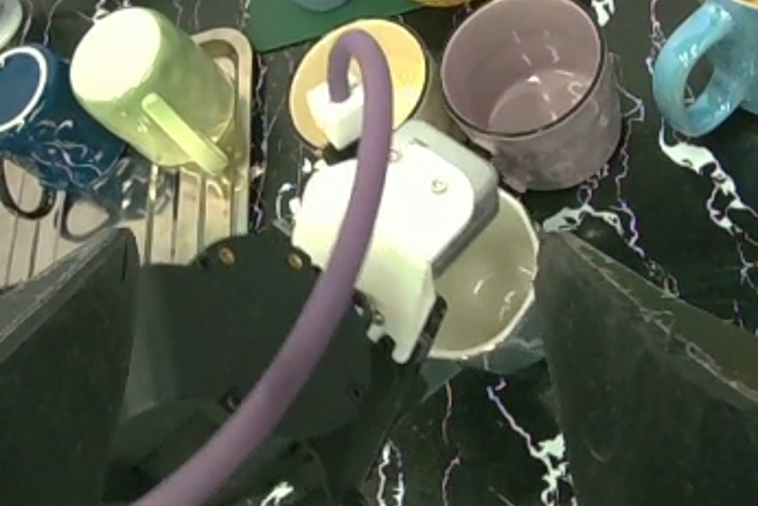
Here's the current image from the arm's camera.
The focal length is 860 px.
In a horizontally flipped copy of this photo, which side of the handle @ (198,147) would the purple mug @ (529,75) be on: left or right?

left

Pushing the purple mug @ (529,75) in a straight line until it touches the pale green mug @ (145,77): which way does the purple mug @ (529,75) travel in the camera's view, left or right?

left

If the pale green mug @ (145,77) were slid sideways to the nearer side edge of the photo, which edge would it reach, left or right?

left

